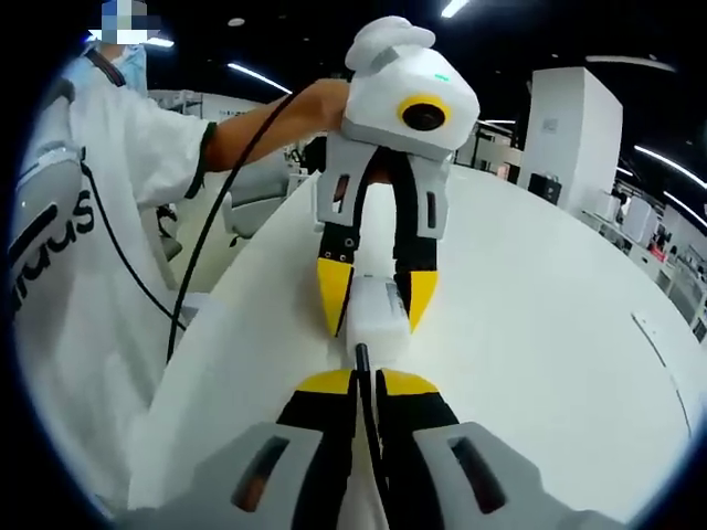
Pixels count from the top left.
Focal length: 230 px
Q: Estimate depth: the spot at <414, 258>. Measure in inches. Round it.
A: 6 inches
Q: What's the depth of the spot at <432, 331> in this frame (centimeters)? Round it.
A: 17 centimeters
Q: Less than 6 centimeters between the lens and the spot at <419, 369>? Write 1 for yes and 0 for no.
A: 0
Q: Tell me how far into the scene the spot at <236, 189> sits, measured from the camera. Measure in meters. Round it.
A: 1.19 meters
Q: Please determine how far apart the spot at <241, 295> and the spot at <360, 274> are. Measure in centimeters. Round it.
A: 11 centimeters
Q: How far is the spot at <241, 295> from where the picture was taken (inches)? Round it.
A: 7 inches
